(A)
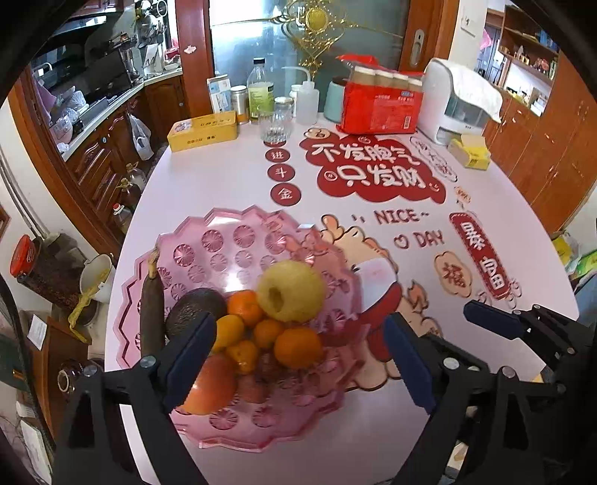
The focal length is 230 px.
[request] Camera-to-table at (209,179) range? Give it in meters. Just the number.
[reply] 0.429
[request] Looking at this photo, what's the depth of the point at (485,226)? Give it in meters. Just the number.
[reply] 0.397
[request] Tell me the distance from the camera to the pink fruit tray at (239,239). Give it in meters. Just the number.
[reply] 0.295
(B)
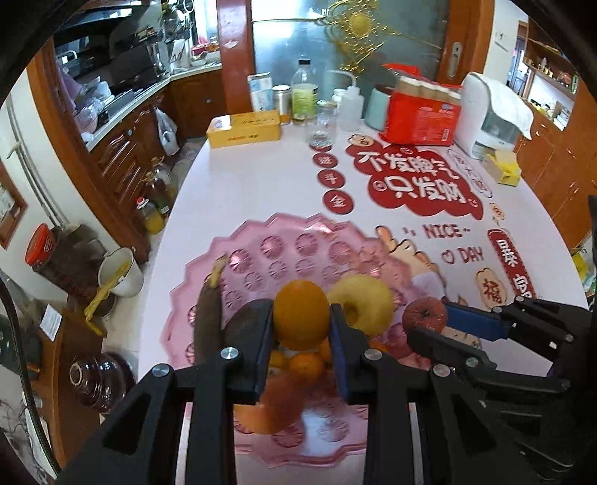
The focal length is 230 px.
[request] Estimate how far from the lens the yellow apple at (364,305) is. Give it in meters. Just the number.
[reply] 0.204
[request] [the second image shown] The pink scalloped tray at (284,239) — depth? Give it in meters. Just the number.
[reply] 0.286
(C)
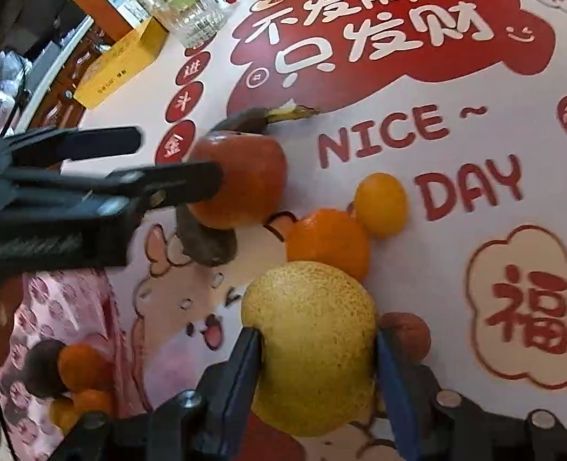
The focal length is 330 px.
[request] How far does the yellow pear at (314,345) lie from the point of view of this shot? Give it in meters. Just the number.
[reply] 0.105
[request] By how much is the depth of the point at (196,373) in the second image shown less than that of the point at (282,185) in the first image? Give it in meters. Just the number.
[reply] 0.350
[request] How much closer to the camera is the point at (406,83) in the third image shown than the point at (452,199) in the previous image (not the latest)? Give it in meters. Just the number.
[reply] 0.195
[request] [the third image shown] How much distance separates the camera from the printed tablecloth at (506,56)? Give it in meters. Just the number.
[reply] 0.194
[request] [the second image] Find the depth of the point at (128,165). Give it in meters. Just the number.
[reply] 1.033
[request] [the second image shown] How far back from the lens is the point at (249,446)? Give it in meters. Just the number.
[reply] 0.144
